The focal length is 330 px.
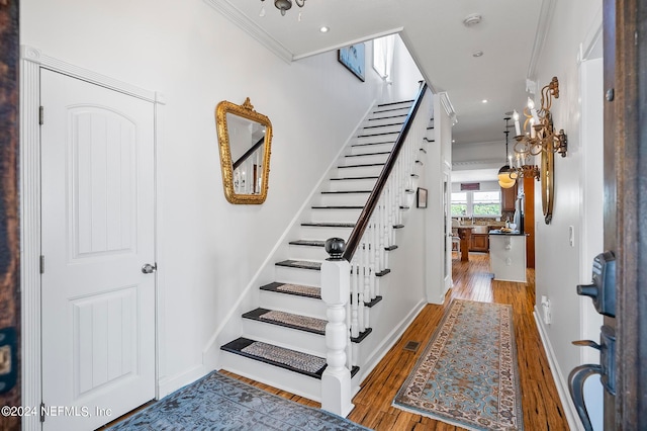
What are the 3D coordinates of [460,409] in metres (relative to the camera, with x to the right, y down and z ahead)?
(0.89, 1.26, 2.12)

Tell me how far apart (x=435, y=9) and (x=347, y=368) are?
2892mm

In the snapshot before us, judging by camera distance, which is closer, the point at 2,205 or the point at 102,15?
the point at 2,205

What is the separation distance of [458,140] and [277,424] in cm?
755

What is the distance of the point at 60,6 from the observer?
177 cm

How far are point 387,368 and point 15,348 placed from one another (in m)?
2.68

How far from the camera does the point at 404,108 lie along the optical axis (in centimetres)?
548

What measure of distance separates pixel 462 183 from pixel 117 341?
1355 centimetres

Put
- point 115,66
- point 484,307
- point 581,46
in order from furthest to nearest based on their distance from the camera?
point 484,307
point 115,66
point 581,46

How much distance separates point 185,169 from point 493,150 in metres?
7.80

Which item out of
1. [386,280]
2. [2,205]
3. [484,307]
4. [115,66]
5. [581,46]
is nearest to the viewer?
[2,205]

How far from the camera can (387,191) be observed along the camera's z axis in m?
3.10

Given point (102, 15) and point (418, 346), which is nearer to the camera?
point (102, 15)

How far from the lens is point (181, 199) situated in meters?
2.41

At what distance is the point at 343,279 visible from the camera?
6.92 ft

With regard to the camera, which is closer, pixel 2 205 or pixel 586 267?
pixel 2 205

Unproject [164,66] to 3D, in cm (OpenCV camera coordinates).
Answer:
(-112, -105, 229)

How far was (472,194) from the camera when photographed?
13281 millimetres

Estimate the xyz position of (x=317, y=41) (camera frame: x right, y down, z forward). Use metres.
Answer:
(-0.05, -1.71, 3.21)

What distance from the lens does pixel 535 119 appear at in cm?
241

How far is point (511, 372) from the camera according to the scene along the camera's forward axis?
2.61 meters

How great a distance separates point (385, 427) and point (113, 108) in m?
2.55

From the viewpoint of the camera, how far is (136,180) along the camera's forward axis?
6.97ft
